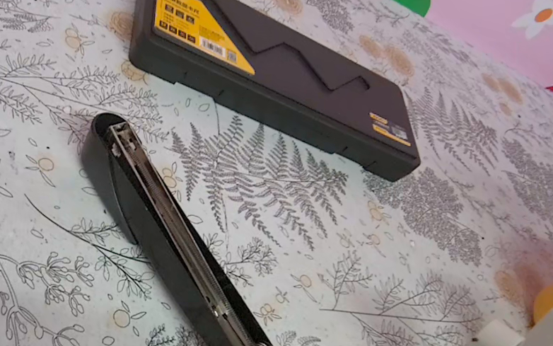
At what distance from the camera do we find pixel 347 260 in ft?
1.183

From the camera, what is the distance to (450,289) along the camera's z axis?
41.8cm

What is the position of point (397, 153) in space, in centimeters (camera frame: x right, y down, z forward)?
(8.7, -1.1, 42.6)

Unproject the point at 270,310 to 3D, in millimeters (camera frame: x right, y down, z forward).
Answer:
(-5, 77, 291)

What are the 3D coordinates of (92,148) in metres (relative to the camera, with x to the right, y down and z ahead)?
(-0.099, -0.013, 0.248)

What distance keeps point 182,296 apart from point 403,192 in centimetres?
26.1

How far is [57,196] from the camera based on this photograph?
235 mm

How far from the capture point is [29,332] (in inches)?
7.45

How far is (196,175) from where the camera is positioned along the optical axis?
31.0cm

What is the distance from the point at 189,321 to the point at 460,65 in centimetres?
53.6

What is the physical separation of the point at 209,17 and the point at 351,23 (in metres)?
0.239

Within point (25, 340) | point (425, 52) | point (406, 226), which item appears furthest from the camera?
point (425, 52)

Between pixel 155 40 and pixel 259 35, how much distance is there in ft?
0.326

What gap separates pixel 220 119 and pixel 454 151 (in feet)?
0.931

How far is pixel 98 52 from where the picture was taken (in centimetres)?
31.2

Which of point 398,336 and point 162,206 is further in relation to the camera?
point 398,336

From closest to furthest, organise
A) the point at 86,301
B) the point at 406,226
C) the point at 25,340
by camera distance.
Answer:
the point at 25,340 < the point at 86,301 < the point at 406,226

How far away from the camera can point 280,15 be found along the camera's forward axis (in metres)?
0.489

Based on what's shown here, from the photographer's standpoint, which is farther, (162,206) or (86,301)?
(162,206)

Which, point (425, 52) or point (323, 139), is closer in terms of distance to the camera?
point (323, 139)

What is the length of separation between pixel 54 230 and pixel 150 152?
0.290 feet

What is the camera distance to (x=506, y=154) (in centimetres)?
62.3

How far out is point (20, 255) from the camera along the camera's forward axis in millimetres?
205
